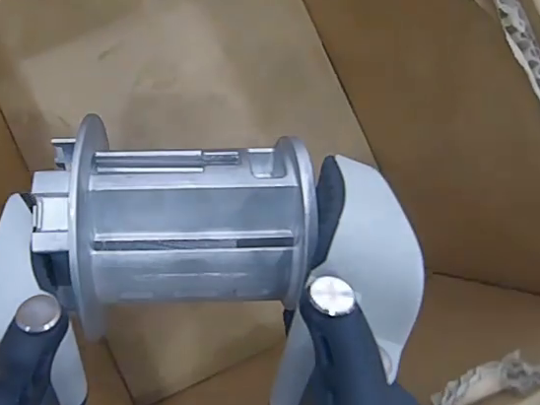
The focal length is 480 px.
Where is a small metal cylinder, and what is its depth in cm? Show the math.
Position in the image: (144, 224)
Edge pixels: (34, 225), (315, 225)
Span in pixels = 315 − 34 = 281 px
Physical span ≈ 6.0 cm
Distance from the camera = focal length × physical span ÷ span in pixels = 480 × 6.0 ÷ 281 = 10.2 cm
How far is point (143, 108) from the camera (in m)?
0.312
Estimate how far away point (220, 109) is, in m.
0.316
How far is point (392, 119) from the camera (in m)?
0.281
